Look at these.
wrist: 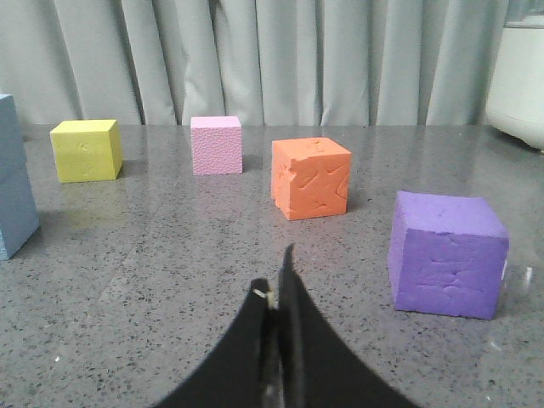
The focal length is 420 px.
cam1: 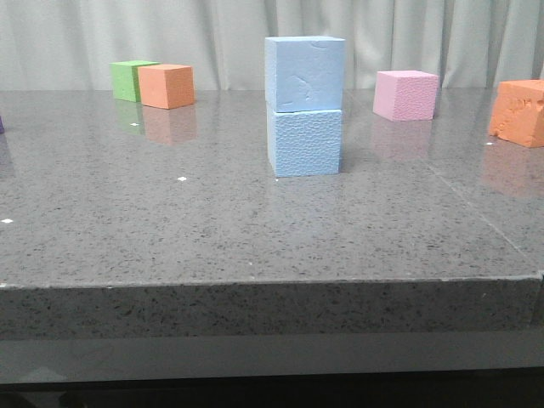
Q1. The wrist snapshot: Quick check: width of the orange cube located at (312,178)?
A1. roughly 0.080 m

